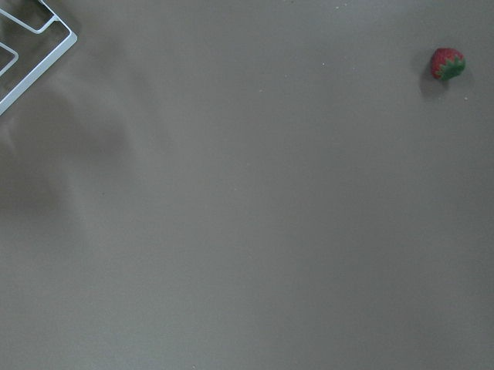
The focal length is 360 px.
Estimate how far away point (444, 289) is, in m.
0.39
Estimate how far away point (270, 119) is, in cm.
38.6
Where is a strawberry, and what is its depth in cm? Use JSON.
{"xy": [448, 63], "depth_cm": 36.4}
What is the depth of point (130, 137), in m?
0.38
